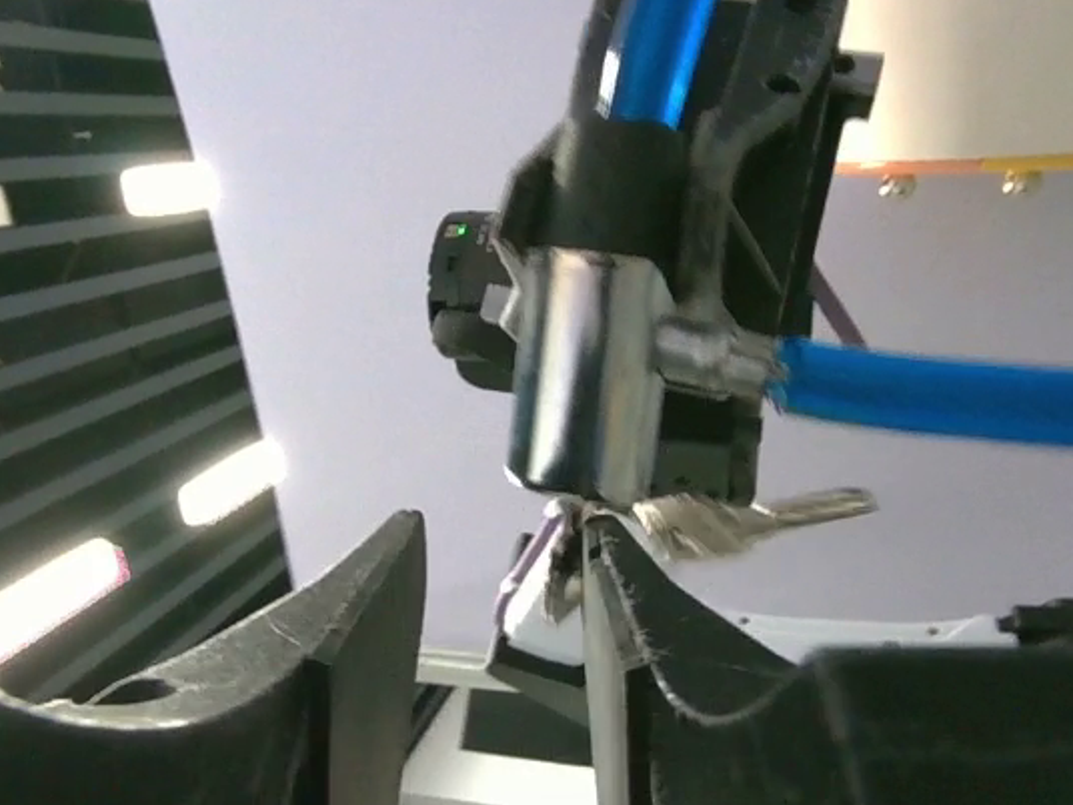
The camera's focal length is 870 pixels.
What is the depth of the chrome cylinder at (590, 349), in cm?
13.4
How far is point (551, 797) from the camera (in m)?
3.155
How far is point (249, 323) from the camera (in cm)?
95.6
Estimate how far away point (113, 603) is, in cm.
325.5
